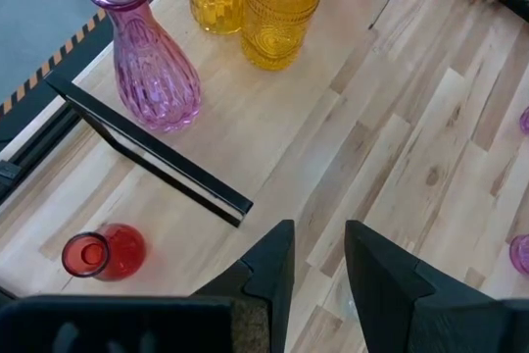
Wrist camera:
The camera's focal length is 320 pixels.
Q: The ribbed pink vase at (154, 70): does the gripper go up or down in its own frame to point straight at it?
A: up
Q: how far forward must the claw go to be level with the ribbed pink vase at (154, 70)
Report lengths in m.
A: around 0.147 meters
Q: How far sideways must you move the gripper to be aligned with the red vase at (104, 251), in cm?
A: left: 19.9 centimeters
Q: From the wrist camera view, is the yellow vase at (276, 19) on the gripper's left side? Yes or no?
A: yes
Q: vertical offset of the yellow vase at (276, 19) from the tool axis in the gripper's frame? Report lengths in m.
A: up: 0.090 meters
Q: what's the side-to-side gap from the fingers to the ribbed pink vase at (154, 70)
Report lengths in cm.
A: left: 11.3 centimeters
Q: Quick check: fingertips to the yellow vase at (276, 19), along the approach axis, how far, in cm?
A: around 18.9 centimeters
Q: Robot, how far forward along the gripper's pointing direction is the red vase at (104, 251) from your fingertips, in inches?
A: around 6.7 inches
